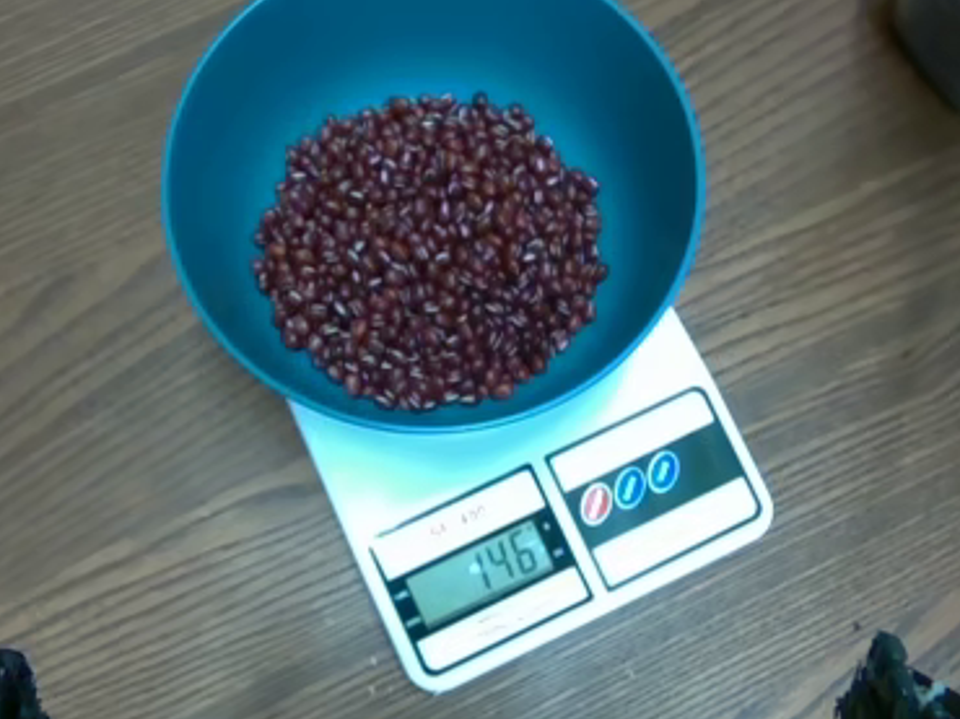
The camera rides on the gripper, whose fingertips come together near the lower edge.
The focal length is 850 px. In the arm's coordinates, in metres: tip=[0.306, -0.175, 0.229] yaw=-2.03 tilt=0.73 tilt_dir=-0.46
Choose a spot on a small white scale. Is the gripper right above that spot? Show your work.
Small white scale: at (673, 484)
Spot straight below the gripper: (446, 659)
Error right in the image ≈ 0.086 m
Error up in the image ≈ 0.066 m
Image right, in the arm's axes = (cos(yaw), sin(yaw)) = (cos(-2.03), sin(-2.03)) = (-0.443, -0.896)
Image up, in the arm's axes = (-sin(yaw), cos(yaw)) = (0.896, -0.443)
Move = error right · image right + error up · image up = 0.086 · (-0.443, -0.896) + 0.066 · (0.896, -0.443) = (0.021, -0.106) m
Goal = tip + move = (0.306, -0.175) + (0.021, -0.106) = (0.327, -0.281) m
Length of the move = √(0.021² + (-0.106)²) = 0.108 m
Lined up (within 0.02 m)? 0.108 ≥ 0.02, so no
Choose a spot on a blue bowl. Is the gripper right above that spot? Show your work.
Blue bowl: at (211, 180)
Spot straight below the gripper: (446, 659)
Error right in the image ≈ -0.082 m
Error up in the image ≈ 0.157 m
Image right, in the arm's axes = (cos(yaw), sin(yaw)) = (cos(-2.03), sin(-2.03)) = (-0.443, -0.896)
Image up, in the arm's axes = (-sin(yaw), cos(yaw)) = (0.896, -0.443)
Move = error right · image right + error up · image up = -0.082 · (-0.443, -0.896) + 0.157 · (0.896, -0.443) = (0.177, 0.004) m
Goal = tip + move = (0.306, -0.175) + (0.177, 0.004) = (0.483, -0.171) m
Length of the move = √(0.177² + 0.004²) = 0.177 m
Lined up (within 0.02 m)? 0.177 ≥ 0.02, so no
